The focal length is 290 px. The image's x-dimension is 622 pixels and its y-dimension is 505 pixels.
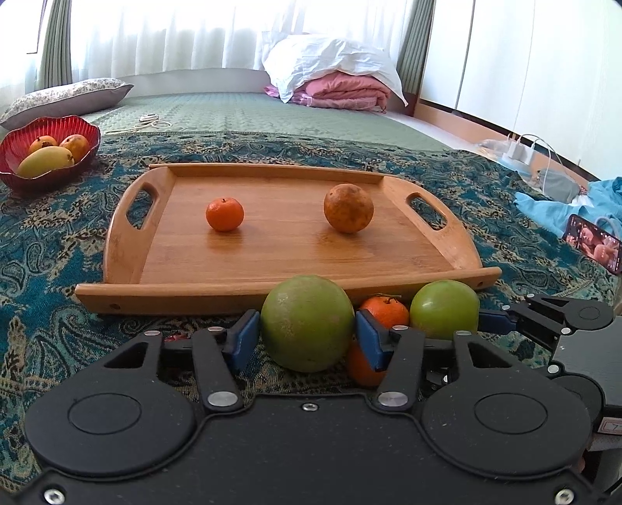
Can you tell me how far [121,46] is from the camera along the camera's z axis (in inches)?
42.16

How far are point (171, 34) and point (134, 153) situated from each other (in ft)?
4.219

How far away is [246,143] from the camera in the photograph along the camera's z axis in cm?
54.8

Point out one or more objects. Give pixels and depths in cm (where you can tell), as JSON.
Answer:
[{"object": "larger mottled orange", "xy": [348, 208], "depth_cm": 27.9}, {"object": "large green citrus", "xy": [307, 322], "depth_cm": 13.8}, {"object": "green quilted mattress", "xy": [241, 113]}, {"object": "phone", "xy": [595, 248]}, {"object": "wooden tray", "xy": [120, 233], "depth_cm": 20.5}, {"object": "teal paisley blanket", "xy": [46, 241]}]

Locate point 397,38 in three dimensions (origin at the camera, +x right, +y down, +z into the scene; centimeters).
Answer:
(57.0, -135.0, 148.4)

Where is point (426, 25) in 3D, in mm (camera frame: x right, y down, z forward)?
(740, -1400, 1339)

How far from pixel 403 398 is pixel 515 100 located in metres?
1.433

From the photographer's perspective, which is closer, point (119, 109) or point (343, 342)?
point (343, 342)

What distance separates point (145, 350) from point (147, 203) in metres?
0.269

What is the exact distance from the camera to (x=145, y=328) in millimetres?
169

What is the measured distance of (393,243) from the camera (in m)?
0.303

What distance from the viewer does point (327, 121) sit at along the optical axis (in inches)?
38.36

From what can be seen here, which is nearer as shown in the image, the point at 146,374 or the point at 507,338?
the point at 146,374

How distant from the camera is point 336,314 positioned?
0.143 metres

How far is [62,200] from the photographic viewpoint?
28.3cm

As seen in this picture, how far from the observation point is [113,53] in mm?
1073

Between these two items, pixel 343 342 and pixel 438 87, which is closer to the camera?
pixel 343 342

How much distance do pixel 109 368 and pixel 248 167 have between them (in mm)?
354
